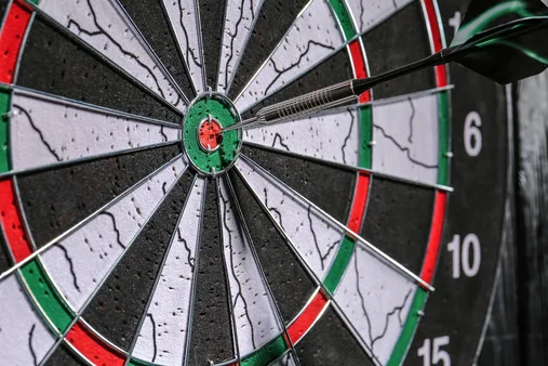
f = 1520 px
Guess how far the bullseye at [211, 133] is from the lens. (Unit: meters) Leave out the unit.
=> 0.627
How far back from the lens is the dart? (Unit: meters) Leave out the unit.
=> 0.604
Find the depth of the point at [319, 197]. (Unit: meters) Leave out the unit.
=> 0.677
